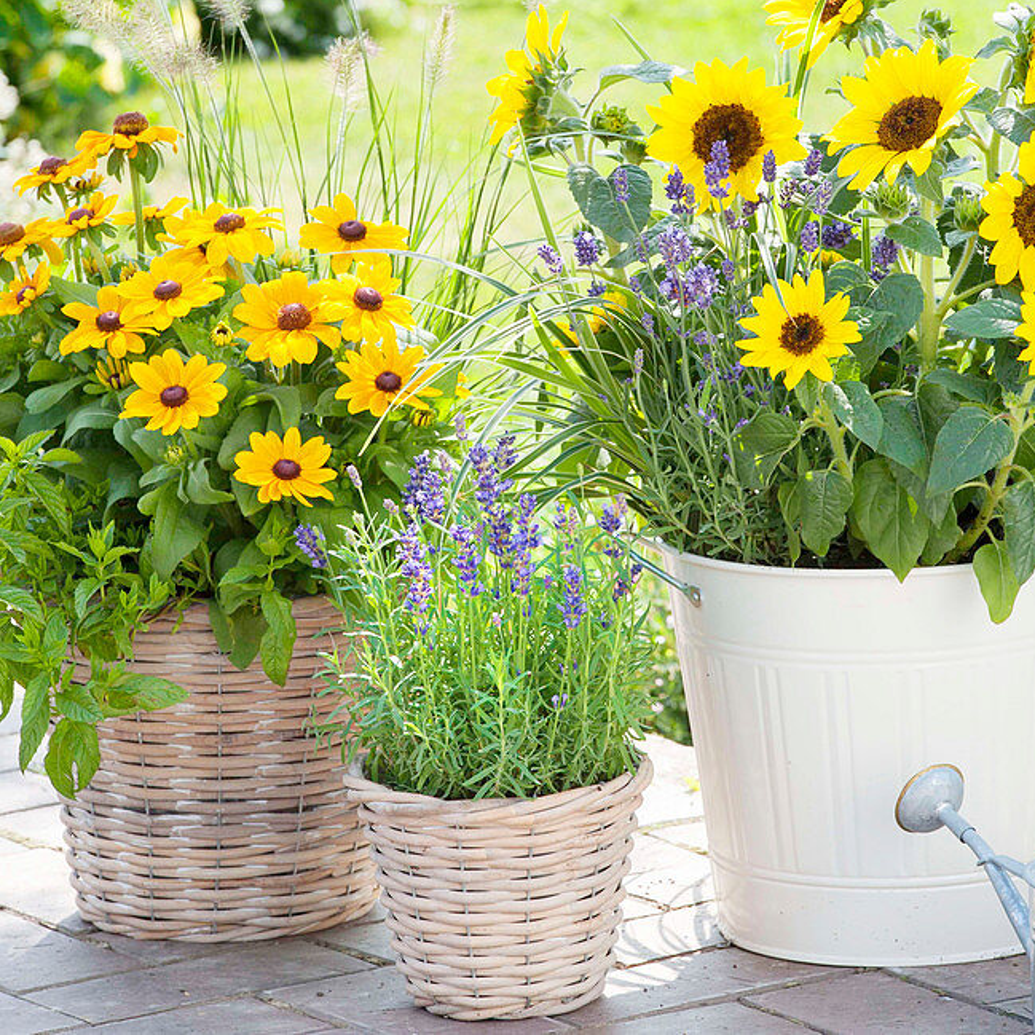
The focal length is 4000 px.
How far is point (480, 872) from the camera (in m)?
4.39
